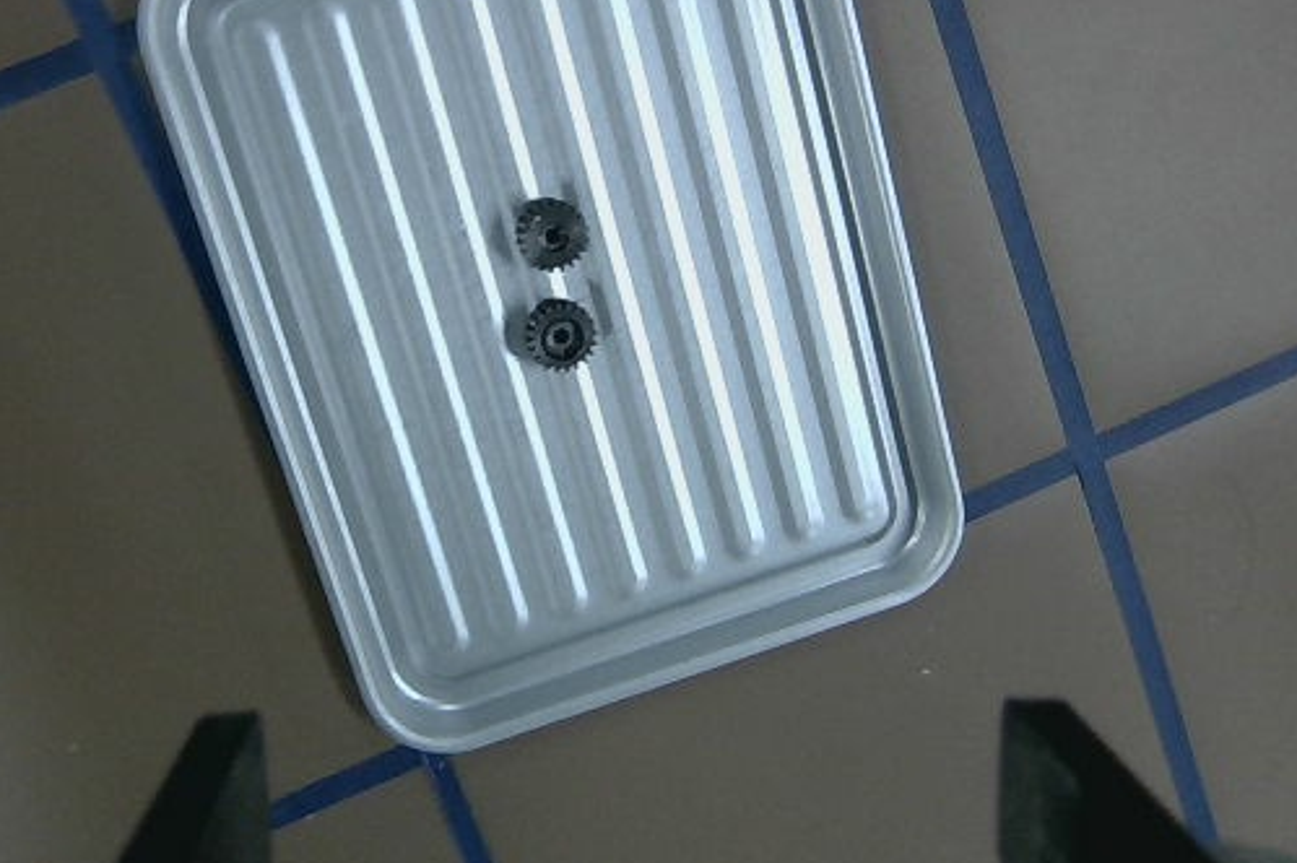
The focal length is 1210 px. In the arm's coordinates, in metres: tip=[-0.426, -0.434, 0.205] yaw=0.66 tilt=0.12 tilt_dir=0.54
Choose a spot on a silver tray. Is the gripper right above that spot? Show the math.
Silver tray: pixel (591, 14)
Spot straight below the gripper: (496, 401)
Gap right in the picture ≈ 0.031 m
Gap up in the picture ≈ 0.117 m
Picture right, in the arm's axes = (cos(yaw), sin(yaw)) = (cos(0.66), sin(0.66)) = (0.790, 0.613)
Picture up, in the arm's axes = (-sin(yaw), cos(yaw)) = (-0.613, 0.790)
Move = gap right × picture right + gap up × picture up = 0.031 × (0.790, 0.613) + 0.117 × (-0.613, 0.790) = (-0.047, 0.111) m
New position = tip + move = (-0.426, -0.434) + (-0.047, 0.111) = (-0.473, -0.323) m
Length of the move = √((-0.047)² + 0.111²) = 0.121 m
Lined up (within 0.02 m)? 0.121 ≥ 0.02, so no
